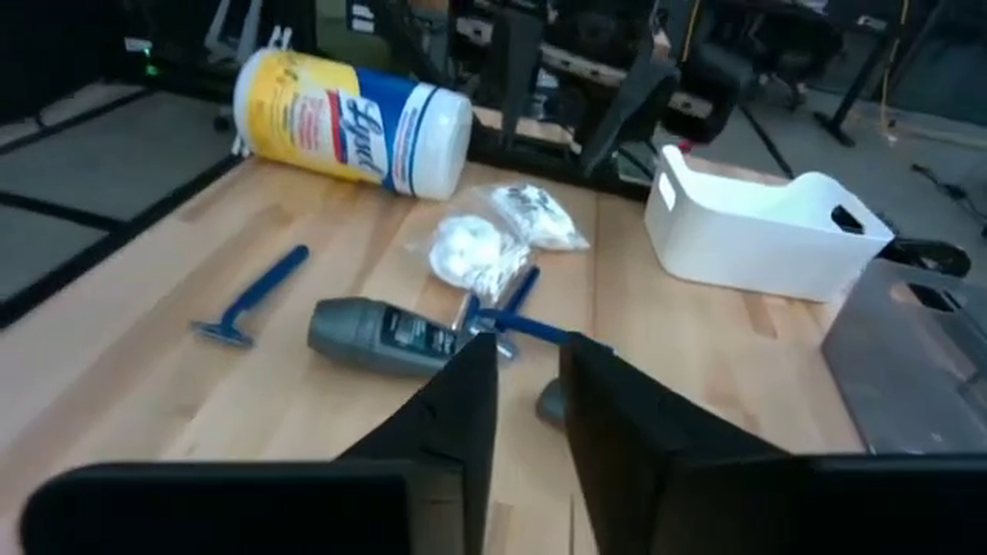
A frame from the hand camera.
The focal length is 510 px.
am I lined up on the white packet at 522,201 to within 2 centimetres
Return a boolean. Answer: false
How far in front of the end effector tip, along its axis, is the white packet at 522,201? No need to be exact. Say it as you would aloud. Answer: thirty-six centimetres
